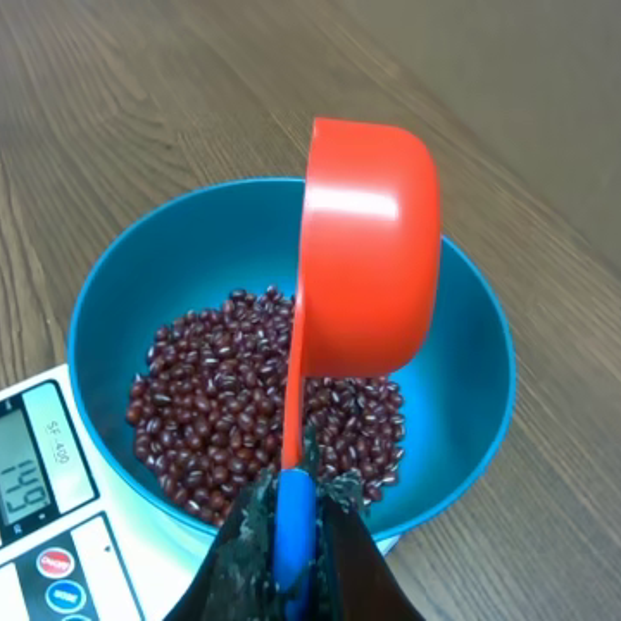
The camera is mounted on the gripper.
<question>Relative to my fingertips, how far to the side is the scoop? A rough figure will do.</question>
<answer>12 millimeters right or so.</answer>
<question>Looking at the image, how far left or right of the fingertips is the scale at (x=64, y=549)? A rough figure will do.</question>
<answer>It comes to 103 millimeters left.</answer>
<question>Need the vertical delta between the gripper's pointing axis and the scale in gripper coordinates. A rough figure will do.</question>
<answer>Roughly 117 millimeters down.</answer>
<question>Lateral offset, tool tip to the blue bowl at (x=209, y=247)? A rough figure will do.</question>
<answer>51 millimeters left, roughly.</answer>
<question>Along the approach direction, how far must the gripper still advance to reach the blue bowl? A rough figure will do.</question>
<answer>The blue bowl: 188 millimeters.</answer>
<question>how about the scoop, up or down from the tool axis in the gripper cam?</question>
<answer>That's a move up.</answer>
